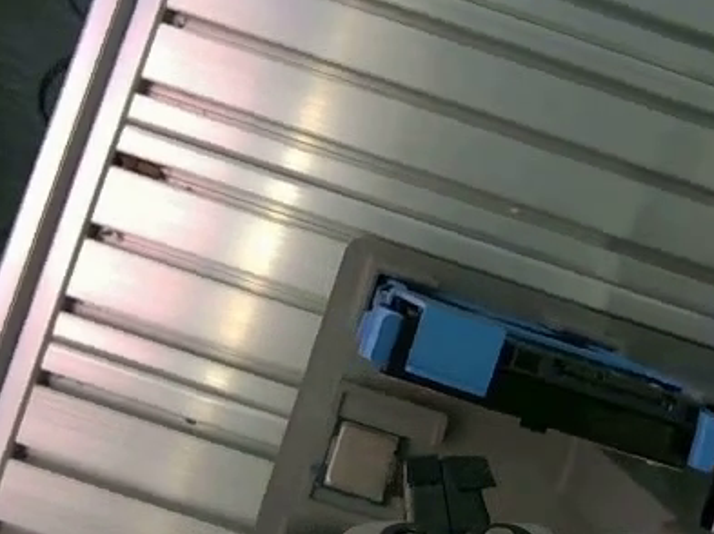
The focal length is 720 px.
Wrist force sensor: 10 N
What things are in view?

Grooved metal surface, grey tray, blue and black part, small silver square, black gripper fingers

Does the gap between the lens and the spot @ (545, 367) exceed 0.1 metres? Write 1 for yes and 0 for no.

1

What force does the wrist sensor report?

10 N

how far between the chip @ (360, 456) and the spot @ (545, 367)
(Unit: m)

0.165

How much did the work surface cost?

Can't tell from the photo.

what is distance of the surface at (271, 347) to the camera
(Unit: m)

0.383

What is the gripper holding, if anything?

The gripper doesn't appear to be holding anything.

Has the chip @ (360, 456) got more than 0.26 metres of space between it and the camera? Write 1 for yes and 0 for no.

1

